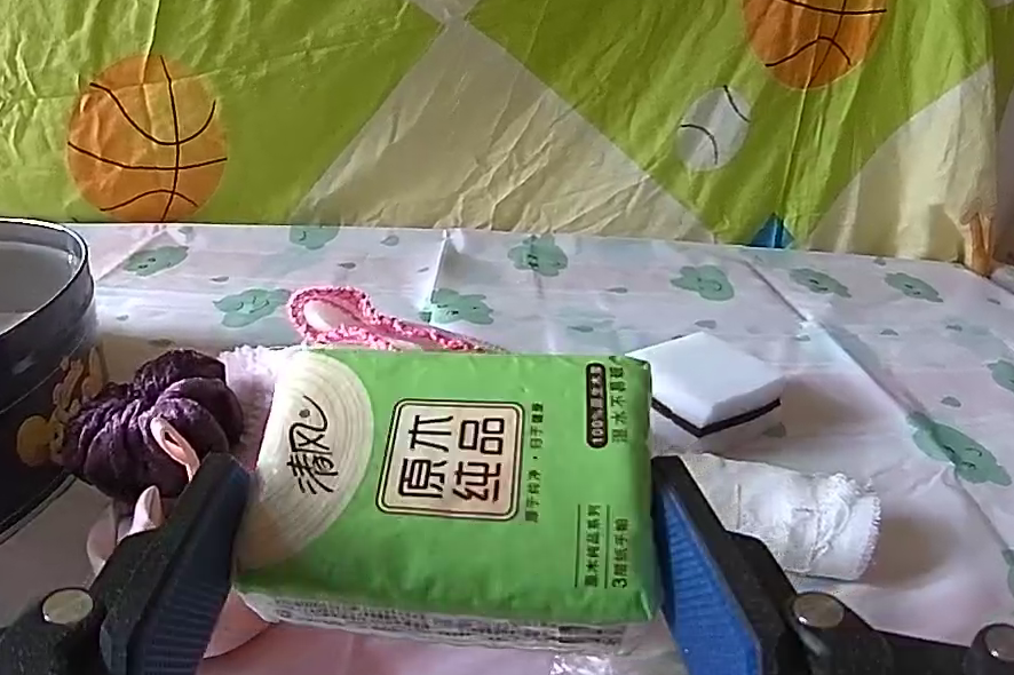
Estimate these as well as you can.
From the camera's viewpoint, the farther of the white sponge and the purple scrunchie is the white sponge.
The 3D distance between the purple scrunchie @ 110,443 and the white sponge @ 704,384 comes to 9 in.
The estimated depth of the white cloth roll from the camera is 7 in.
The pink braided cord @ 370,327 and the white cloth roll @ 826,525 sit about 6 in from each other.
